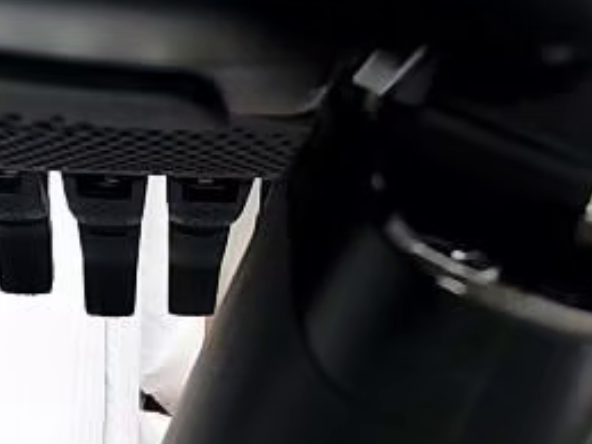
[request] How far from the spot at column 185, row 146 is the spot at column 338, row 89 (centimetres)?
[reply] It's about 2.1 cm.
[request] So how far away from us is the spot at column 42, row 128 in this picture (centimetres)?
[reply] Roughly 6.9 cm from the viewpoint.
[request] I'd like the distance from the camera to the spot at column 215, row 383. (Unit: centimetres)
[reply] That's 7.0 cm.
[request] nearer the camera? the spot at column 196, row 26 or the spot at column 185, row 146
[reply] Pretty sure it's the spot at column 196, row 26.
